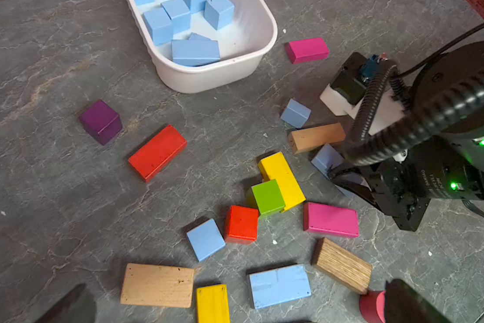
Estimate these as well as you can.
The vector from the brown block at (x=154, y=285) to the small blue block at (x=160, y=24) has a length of 11.1 in.
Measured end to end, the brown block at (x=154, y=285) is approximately 2.3 in.
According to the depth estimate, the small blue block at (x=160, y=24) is 15.0 in from the camera.
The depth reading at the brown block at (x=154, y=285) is 10.1 in.
